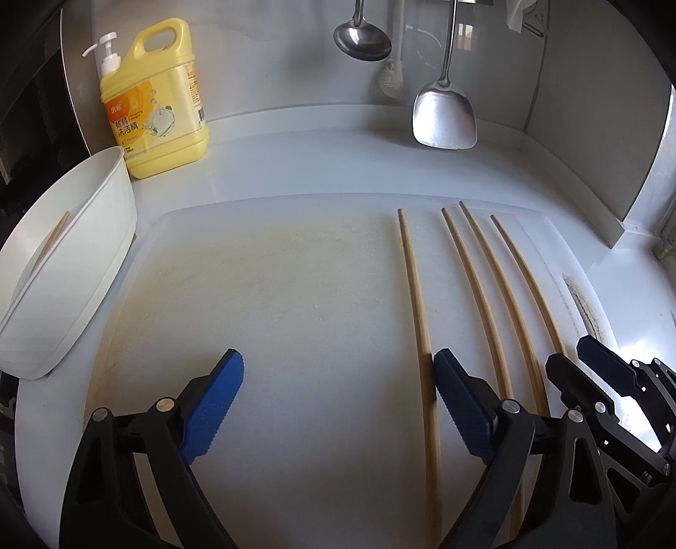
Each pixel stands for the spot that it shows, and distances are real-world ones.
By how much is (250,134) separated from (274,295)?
0.311m

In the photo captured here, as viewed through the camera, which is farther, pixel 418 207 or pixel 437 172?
pixel 437 172

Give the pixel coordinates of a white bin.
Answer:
(64, 274)

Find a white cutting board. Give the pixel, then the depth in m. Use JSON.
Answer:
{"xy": [274, 317], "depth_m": 0.134}

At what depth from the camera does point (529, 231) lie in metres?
0.186

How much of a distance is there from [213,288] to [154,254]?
7.6 centimetres

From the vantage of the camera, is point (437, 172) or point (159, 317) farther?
point (437, 172)

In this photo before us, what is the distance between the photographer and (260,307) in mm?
139

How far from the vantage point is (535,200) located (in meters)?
0.241

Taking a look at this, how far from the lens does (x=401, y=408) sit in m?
0.105

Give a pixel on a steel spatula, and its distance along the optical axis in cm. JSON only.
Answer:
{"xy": [444, 113], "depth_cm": 26.0}

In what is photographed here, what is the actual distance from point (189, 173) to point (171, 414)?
1.008 ft

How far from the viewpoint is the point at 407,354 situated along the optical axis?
122mm

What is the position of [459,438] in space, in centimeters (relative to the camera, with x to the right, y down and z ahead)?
(5.6, 7.2, 9.4)

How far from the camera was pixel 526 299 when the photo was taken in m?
0.141

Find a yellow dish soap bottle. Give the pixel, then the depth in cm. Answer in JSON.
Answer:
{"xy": [156, 101], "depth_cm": 19.8}

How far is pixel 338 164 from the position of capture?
0.260 m

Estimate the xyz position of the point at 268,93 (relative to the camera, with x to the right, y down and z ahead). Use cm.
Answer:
(-10.0, -27.2, 29.2)

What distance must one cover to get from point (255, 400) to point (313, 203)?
148mm

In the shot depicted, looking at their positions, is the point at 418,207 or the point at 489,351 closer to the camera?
the point at 489,351

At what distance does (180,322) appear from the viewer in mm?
131

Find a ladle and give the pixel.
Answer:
[361,35]
